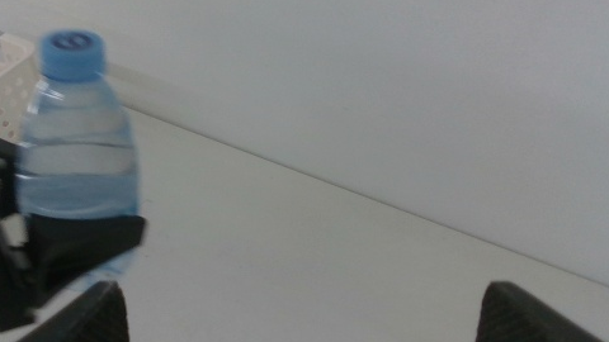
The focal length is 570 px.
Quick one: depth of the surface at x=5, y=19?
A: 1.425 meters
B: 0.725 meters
B
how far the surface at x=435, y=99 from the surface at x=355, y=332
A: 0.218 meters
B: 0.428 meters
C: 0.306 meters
A
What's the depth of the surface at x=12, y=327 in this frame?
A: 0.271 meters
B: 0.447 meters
A
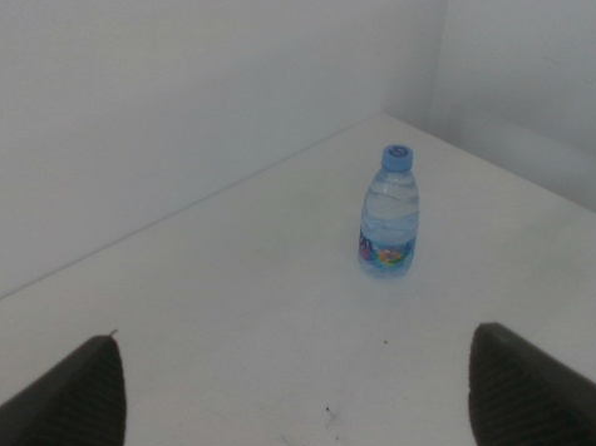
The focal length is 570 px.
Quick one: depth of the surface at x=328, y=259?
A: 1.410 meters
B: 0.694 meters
B
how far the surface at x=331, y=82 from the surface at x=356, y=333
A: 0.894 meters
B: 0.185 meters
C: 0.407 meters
C
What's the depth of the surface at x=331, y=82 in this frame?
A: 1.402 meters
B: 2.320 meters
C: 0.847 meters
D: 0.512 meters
C
